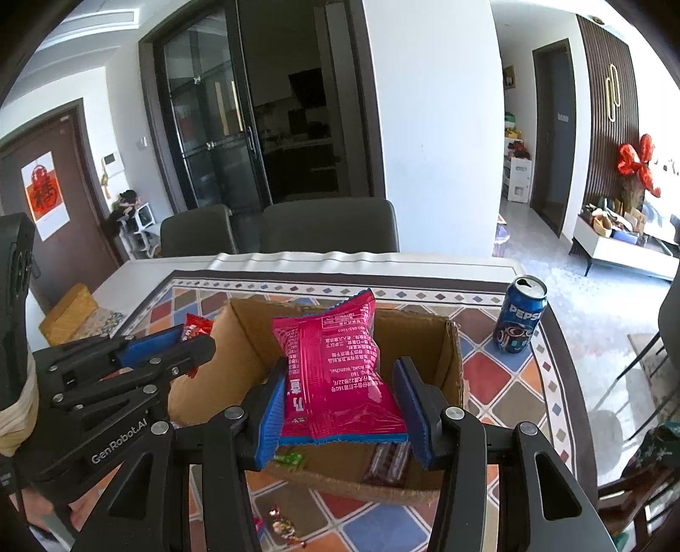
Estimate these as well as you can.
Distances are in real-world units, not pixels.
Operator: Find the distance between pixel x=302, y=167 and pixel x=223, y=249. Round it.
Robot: 275 centimeters
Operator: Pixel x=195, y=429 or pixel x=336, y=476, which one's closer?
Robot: pixel x=195, y=429
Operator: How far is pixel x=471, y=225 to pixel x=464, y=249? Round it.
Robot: 15 centimeters
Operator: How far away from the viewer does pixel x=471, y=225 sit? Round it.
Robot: 122 centimeters
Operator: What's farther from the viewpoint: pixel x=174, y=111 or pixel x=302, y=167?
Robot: pixel x=302, y=167
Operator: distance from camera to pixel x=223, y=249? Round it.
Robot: 82 centimeters
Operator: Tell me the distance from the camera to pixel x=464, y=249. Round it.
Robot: 132 centimeters
